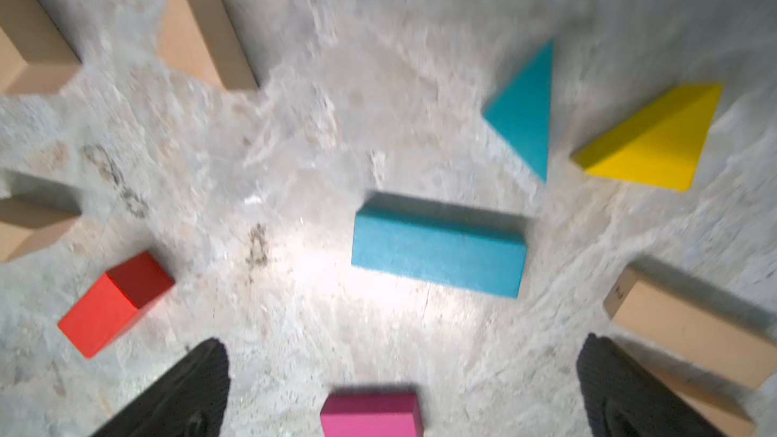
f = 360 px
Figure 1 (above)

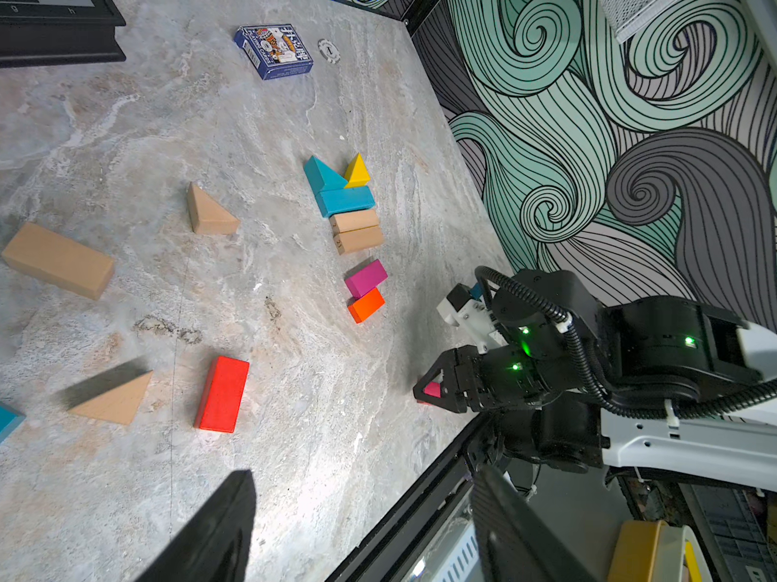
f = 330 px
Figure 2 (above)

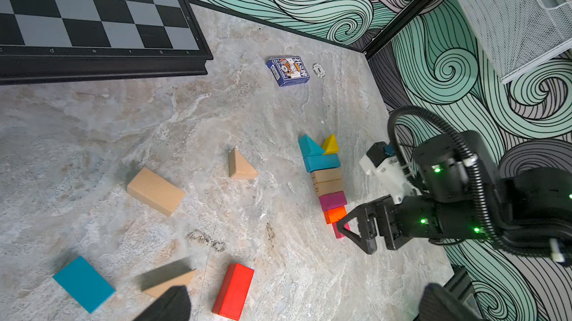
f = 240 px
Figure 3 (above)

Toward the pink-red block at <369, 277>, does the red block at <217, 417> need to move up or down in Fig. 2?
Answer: up
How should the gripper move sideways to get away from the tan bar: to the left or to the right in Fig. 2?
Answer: right
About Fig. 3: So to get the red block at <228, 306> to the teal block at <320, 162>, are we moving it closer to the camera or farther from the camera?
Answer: farther
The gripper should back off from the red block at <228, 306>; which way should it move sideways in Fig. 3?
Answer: right
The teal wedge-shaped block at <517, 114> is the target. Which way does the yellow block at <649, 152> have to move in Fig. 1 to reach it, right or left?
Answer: left
